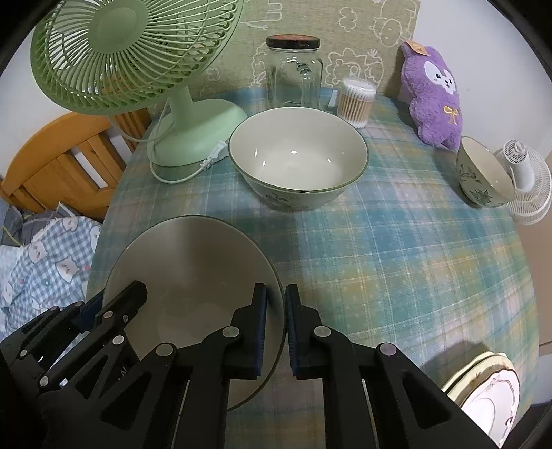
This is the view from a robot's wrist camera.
Query: is the camera less than 30cm away from the point at column 239, row 149
(A) Yes
(B) No
Result: (A) Yes
Query: is the camera less than 10cm away from the point at column 314, row 281
(A) Yes
(B) No
Result: (B) No
Query: is the camera less than 10cm away from the point at column 375, row 212
(A) Yes
(B) No
Result: (B) No
Query: is the camera less than 50cm away from the point at column 225, row 197
(A) Yes
(B) No
Result: (A) Yes
Query: is the camera less than 10cm away from the point at column 167, row 207
(A) Yes
(B) No
Result: (B) No
Query: is the camera less than 9cm away from the point at column 341, row 306
(A) Yes
(B) No
Result: (B) No
Query: From the camera, how far is the point at column 413, row 221?
(A) 21.3cm
(B) 14.7cm
Result: (A) 21.3cm
